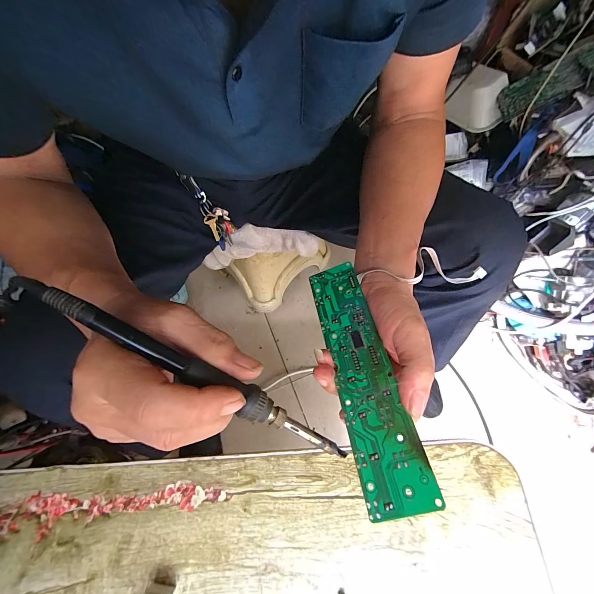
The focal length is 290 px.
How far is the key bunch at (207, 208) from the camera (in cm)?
48.5
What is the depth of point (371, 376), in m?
0.236
